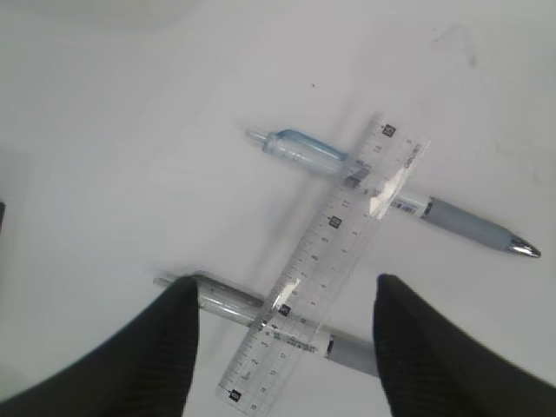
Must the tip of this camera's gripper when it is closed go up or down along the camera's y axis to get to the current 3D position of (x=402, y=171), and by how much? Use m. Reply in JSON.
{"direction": "up", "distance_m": 0.042}

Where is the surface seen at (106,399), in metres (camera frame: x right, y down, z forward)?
(-0.026, 0.031, 0.065)

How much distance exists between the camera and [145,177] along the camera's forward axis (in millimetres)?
224

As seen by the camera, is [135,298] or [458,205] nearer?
[458,205]

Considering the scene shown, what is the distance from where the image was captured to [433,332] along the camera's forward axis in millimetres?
88

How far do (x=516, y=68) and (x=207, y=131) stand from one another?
15.0cm

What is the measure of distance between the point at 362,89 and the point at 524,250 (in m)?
0.105

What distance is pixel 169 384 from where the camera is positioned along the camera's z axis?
9.3cm

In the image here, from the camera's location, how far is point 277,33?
0.212 metres

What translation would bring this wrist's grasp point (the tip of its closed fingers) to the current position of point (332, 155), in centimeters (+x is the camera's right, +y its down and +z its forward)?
(2.4, -5.0, 8.4)

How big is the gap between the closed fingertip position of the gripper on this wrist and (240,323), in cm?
10.8

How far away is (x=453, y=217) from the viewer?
0.196m

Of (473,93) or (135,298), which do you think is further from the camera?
(135,298)

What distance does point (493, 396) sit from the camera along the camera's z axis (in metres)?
0.066

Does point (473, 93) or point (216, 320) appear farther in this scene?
point (216, 320)

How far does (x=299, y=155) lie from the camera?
0.206 m

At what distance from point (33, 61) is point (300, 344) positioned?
203 millimetres

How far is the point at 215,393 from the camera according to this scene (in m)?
0.225

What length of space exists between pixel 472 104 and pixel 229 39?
0.121 metres

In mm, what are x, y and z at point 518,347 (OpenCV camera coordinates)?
(113, 72, 204)

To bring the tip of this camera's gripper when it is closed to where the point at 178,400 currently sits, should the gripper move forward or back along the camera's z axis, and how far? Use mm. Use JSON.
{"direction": "back", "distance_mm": 20}

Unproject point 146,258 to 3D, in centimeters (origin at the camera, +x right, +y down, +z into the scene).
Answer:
(-7.0, 3.4, 22.6)

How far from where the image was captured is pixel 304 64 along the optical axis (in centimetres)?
21.1

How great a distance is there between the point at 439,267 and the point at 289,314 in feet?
0.249

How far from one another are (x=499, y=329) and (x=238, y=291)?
12.7cm
